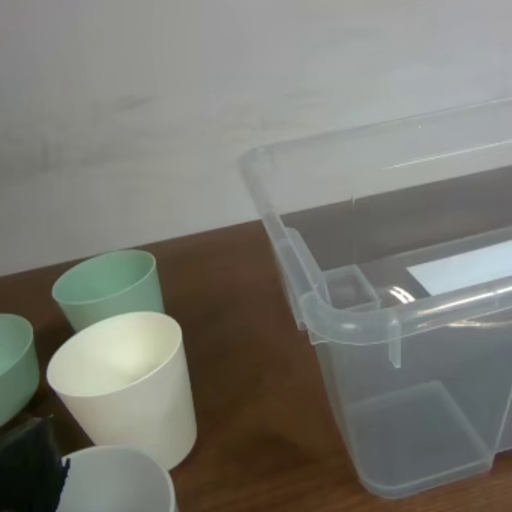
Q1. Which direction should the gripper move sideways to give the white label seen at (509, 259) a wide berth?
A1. left

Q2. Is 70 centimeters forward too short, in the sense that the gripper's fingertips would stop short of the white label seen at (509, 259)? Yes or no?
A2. no

